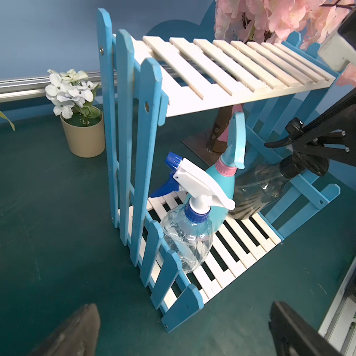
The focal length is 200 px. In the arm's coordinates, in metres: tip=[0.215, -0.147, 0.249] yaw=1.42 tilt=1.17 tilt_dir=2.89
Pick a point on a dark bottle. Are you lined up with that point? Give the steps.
Dark bottle: at (258, 188)
Where the gripper would land if lowered straight down: (146, 337)
Error right in the image ≈ 0.166 m
Error up in the image ≈ 0.199 m
Image right, in the arm's axes = (cos(yaw), sin(yaw)) = (cos(1.42), sin(1.42)) = (0.150, 0.989)
Image up, in the arm's axes = (-sin(yaw), cos(yaw)) = (-0.989, 0.150)
Move = error right × image right + error up × image up = 0.166 × (0.150, 0.989) + 0.199 × (-0.989, 0.150) = (-0.172, 0.194) m
Target = tip + move = (0.215, -0.147) + (-0.172, 0.194) = (0.043, 0.047) m
Distance to move = √((-0.172)² + 0.194²) = 0.259 m
Lined up (within 0.02 m)? 0.259 ≥ 0.02, so no
